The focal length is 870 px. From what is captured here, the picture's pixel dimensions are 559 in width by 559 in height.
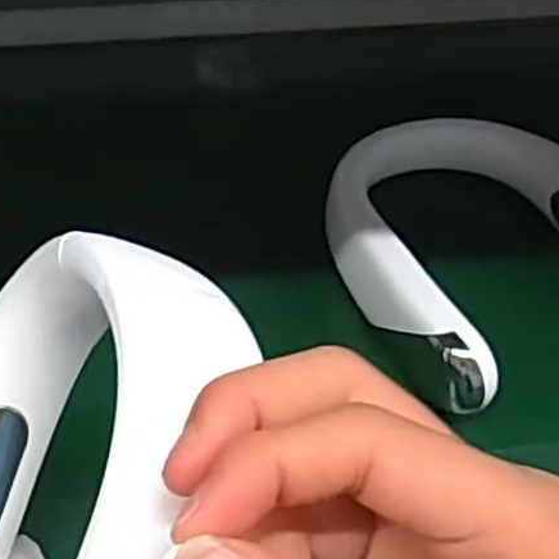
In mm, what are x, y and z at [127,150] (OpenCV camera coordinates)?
(-244, -207, 1366)

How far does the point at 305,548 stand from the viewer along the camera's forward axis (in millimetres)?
194

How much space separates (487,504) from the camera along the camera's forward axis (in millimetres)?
170

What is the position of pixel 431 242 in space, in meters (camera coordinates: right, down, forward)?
(0.102, -0.027, 0.619)

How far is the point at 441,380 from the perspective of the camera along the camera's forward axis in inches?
19.66

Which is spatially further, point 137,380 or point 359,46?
point 359,46

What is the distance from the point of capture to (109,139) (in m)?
1.322

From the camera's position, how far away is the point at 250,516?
170 mm

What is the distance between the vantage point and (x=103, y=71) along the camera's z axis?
48.89 inches

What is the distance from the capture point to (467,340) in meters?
0.483

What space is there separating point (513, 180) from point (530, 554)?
47.4 cm

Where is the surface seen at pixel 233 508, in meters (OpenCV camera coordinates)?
(-0.009, 0.042, 0.169)

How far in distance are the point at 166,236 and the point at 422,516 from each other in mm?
1351

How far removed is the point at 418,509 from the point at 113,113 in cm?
119.1

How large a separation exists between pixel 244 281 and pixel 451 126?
0.887 m

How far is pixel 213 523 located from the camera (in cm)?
16.7

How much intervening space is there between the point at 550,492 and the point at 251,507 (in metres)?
0.056

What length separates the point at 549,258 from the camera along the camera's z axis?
23.65 inches

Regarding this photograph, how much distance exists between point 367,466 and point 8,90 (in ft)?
3.686
